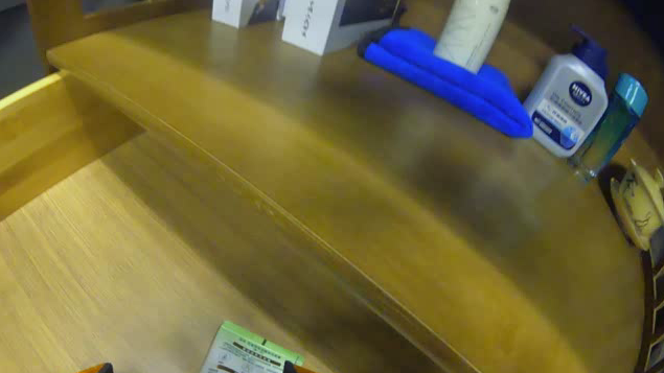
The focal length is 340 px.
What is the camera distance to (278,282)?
22.5 centimetres

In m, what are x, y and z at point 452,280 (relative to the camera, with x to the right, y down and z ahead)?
(0.049, 0.038, 0.124)

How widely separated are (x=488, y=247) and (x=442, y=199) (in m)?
0.033

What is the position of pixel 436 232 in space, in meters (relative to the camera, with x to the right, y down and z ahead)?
(0.045, 0.020, 0.139)

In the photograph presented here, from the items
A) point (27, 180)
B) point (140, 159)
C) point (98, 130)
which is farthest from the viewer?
point (140, 159)

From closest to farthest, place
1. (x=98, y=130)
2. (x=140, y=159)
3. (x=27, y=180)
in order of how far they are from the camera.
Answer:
(x=27, y=180) < (x=98, y=130) < (x=140, y=159)

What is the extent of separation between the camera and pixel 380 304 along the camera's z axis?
11.4 cm

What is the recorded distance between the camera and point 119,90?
0.149 metres

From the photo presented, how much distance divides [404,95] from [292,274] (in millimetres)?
161

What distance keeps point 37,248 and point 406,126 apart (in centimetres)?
25.4

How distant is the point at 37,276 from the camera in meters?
0.152

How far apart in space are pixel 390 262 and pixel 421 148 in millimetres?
85

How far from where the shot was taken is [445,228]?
14.3cm

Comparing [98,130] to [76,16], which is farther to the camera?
[98,130]

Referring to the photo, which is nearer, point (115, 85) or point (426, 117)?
point (115, 85)

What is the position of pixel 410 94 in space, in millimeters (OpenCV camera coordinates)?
(58, -72, 226)

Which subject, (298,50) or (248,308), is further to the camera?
(298,50)

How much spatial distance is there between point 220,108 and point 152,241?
12.5 cm

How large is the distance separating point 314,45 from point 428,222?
16.0 cm

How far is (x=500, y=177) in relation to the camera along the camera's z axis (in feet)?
0.628

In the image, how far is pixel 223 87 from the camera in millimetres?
171

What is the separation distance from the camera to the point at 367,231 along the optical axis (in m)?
0.127

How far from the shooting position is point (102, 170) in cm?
22.9
